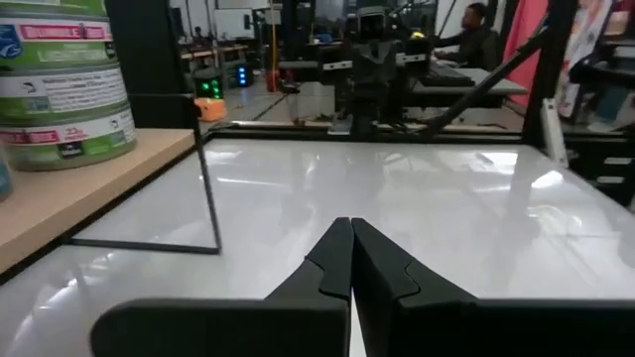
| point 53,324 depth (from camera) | 28 centimetres. |
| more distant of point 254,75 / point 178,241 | Point 254,75. |
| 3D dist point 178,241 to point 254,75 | 550 centimetres. |
